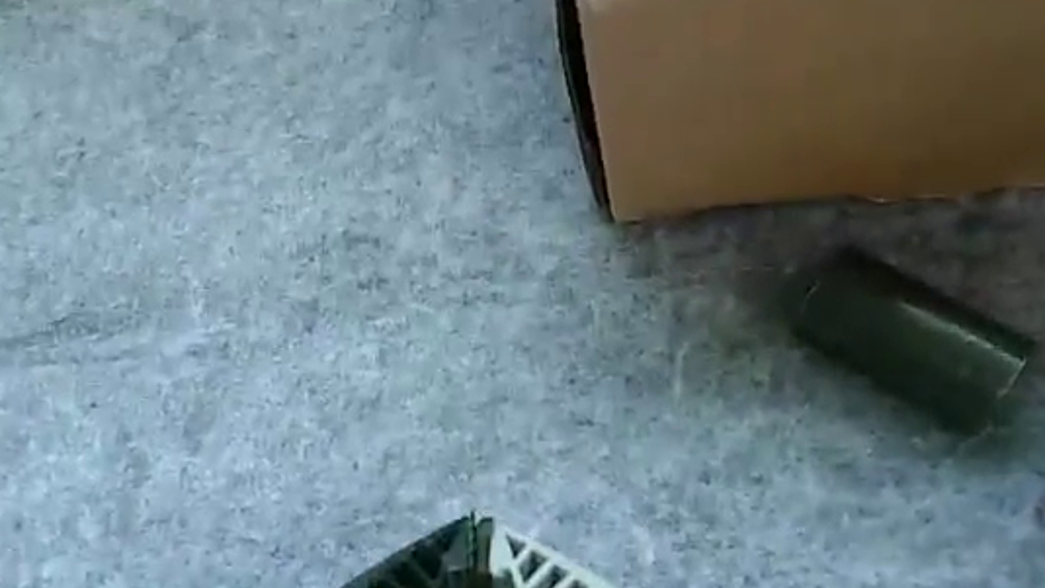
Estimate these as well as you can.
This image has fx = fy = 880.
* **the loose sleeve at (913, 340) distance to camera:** 142 mm.
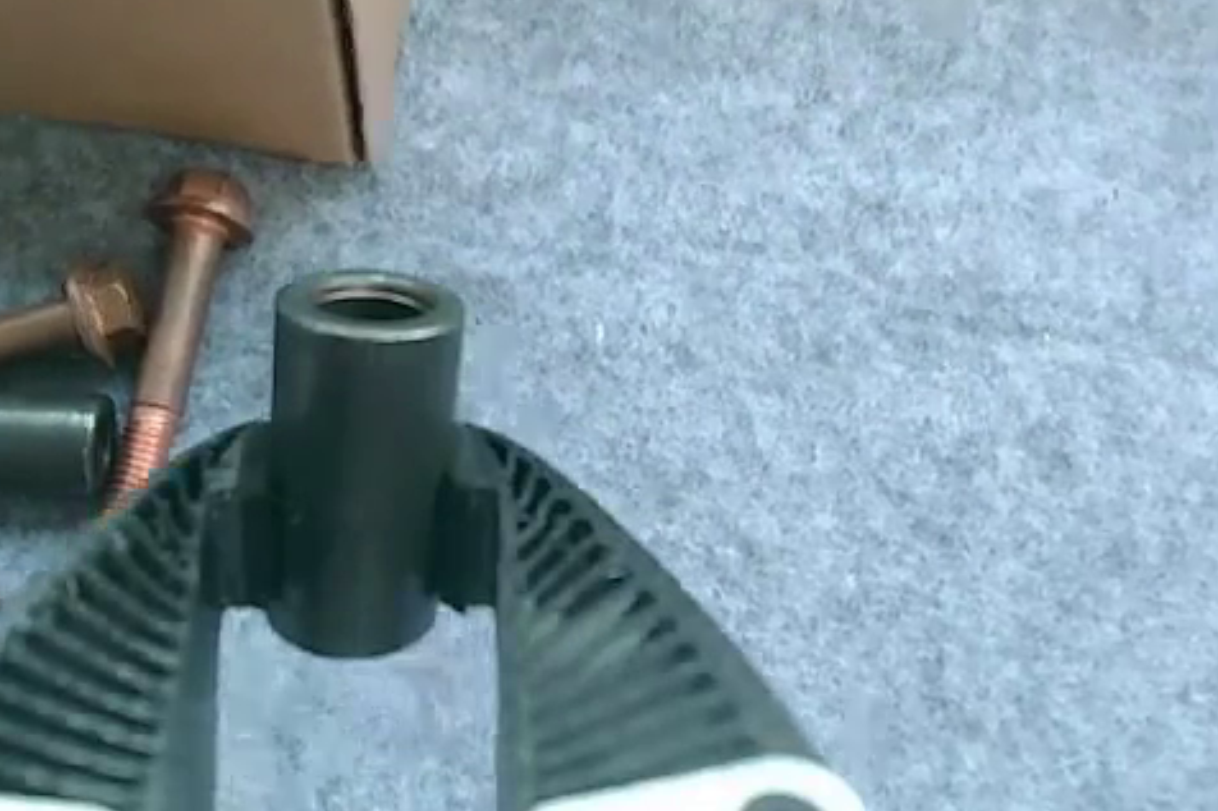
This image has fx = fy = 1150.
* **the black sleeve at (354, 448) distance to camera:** 112 mm.
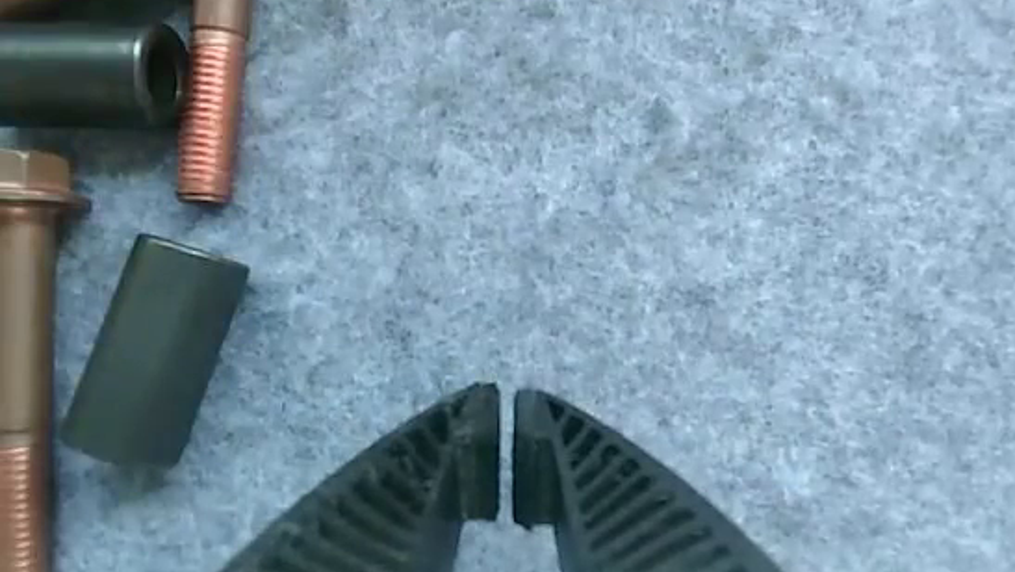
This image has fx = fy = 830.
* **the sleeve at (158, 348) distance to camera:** 138 mm.
